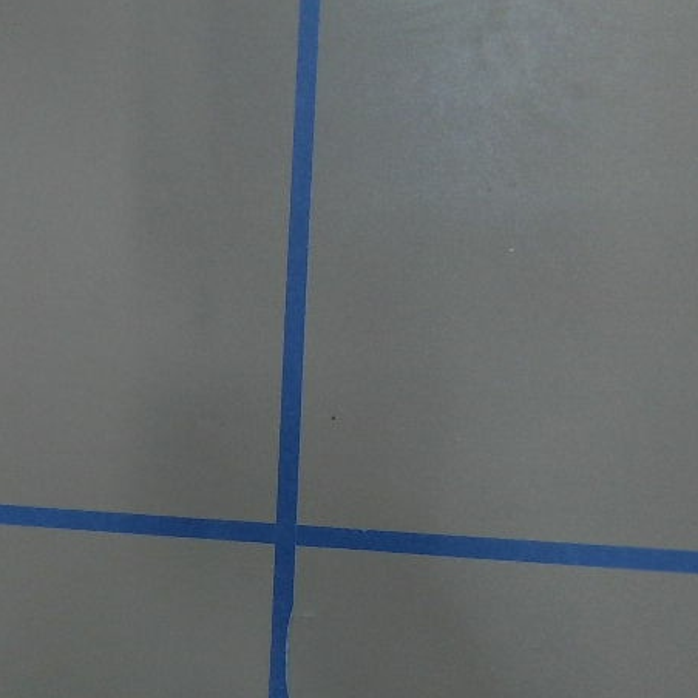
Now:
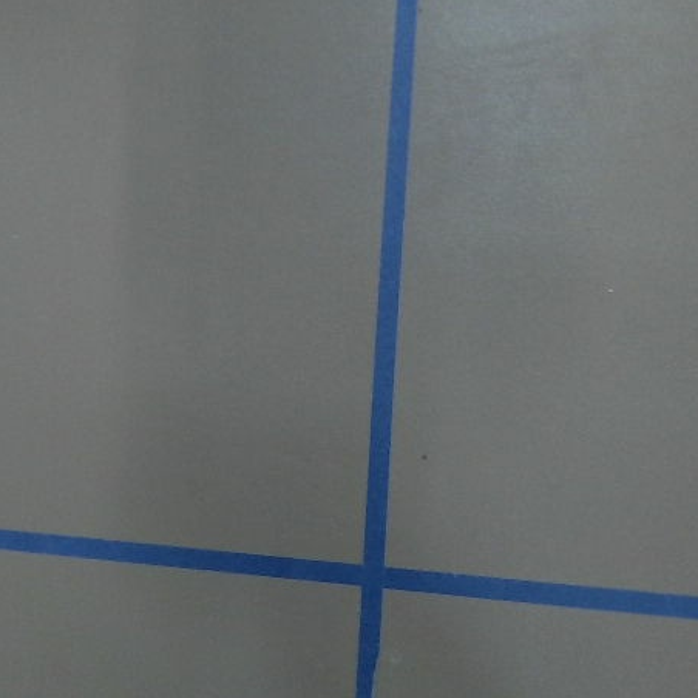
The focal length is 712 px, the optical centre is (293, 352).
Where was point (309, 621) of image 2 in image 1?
[227, 580]
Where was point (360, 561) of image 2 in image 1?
[273, 520]
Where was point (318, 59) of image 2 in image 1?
[225, 29]
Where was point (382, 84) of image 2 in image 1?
[287, 52]
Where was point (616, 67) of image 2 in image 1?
[515, 29]
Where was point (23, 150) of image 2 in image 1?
out of view
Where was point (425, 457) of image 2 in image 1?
[335, 419]
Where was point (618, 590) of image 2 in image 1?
[521, 543]
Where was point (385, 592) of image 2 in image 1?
[297, 549]
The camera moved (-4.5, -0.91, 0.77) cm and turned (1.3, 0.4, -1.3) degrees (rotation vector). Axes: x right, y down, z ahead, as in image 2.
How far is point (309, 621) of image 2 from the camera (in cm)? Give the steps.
Match in image 1: (227, 580)
Lens distortion: small
Without the rotation = (227, 580) rotated by (-1.3, -0.4, 1.3) degrees = (216, 596)
Shift in x = 216 - 309 = -93 px
Pixels from centre = 216 - 293 = -77 px
Depth = (focal length * move right - pixels from centre * move ahead) / shift = (712 * (-4.5) - (-77) * 0.77) / (-93) = (-3204 - (-59.29)) / (-93) = -3144.71 / (-93) = 33.8 cm
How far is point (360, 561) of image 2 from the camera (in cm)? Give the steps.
Match in image 1: (273, 520)
Lens distortion: small
Without the rotation = (273, 520) rotated by (-1.3, -0.4, 1.3) degrees = (264, 537)
Shift in x = 264 - 360 = -96 px
Pixels from centre = 264 - 293 = -29 px
Depth = (focal length * move right - pixels from centre * move ahead) / shift = (712 * (-4.5) - (-29) * 0.77) / (-96) = (-3204 - (-22.33)) / (-96) = -3181.67 / (-96) = 33.1 cm
